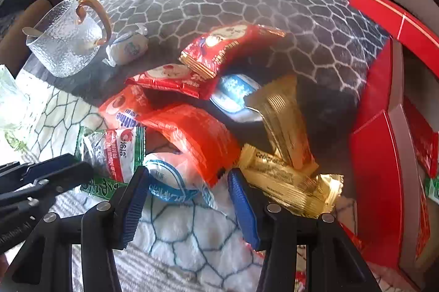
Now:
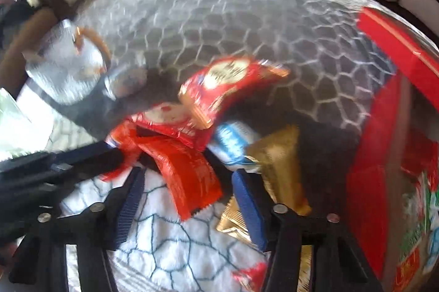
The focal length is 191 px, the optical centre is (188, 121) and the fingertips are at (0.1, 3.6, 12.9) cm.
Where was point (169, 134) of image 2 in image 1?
[173, 87]
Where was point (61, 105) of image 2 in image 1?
[58, 78]
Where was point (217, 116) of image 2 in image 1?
[220, 68]
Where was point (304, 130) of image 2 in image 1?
[304, 88]
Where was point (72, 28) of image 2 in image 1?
[74, 2]
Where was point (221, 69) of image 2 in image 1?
[221, 31]
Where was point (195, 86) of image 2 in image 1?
[197, 48]
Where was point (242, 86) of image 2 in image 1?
[243, 41]
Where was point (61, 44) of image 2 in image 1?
[61, 17]
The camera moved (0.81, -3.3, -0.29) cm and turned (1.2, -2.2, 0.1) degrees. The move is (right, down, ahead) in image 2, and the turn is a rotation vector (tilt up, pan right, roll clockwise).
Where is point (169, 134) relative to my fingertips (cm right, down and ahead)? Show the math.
Same point in image 1: (173, 87)
Lens distortion: small
With the camera's turn undone = (173, 87) rotated by (-1.2, 2.2, -0.1) degrees = (180, 91)
Shift in y = 91 − 134 = -43 px
Pixels from centre = 91 − 121 = -30 px
Depth = (focal length × move down − pixels from centre × move ahead) / shift = (191 × (-3.3) − (-30) × (-0.29)) / (-43) = (-630.3 − 8.7) / (-43) = -639 / (-43) = 14.9 cm
Right of the camera = (x − centre x) × depth / focal length = (169 − 188) × 14.9 / 191 = -1.5 cm
Down from the camera = (y − centre y) × depth / focal length = (134 − 121) × 14.9 / 191 = 1.0 cm
From the fingertips = (right, down, depth) − fingertips = (-1.5, 1.0, 14.9) − (0.1, 3.6, 12.9) = (-1.6, -2.6, 2.0) cm
Between the fingers? no
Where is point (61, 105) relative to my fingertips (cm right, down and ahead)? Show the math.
Same point in image 1: (58, 78)
Lens distortion: too large to triangulate
Depth by eye ≈ 24.5 cm
Right of the camera ≈ -19.5 cm
Down from the camera ≈ -2.5 cm
From the fingertips = (right, down, depth) − fingertips = (-19.5, -2.5, 24.5) − (0.1, 3.6, 12.9) = (-19.6, -6.1, 11.6) cm
Between the fingers? no
